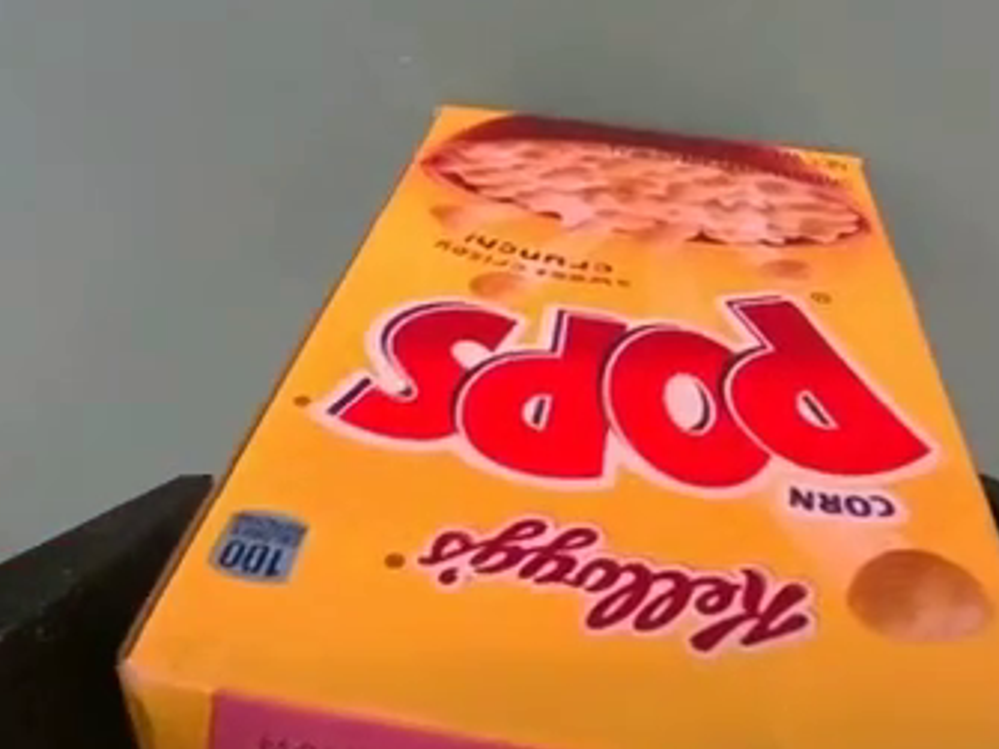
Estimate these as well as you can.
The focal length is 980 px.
How distant is the yellow cereal box near column 582, row 646 from the gripper fingertips?
a: 0.037 m b: 0.059 m
a: 0.037 m

